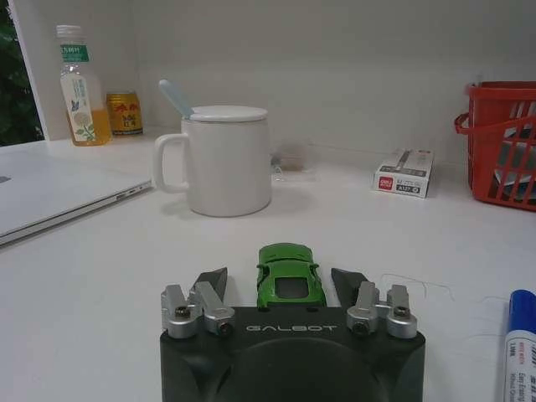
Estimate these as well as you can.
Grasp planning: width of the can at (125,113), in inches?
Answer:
Something like 2.3 inches.
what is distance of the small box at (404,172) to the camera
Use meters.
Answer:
Depth: 0.373 meters.
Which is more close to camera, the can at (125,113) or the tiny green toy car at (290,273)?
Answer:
The tiny green toy car, by the look of it.
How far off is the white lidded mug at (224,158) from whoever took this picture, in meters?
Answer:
About 0.297 meters.
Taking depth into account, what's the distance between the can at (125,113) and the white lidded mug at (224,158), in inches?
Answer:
Close to 18.0 inches.
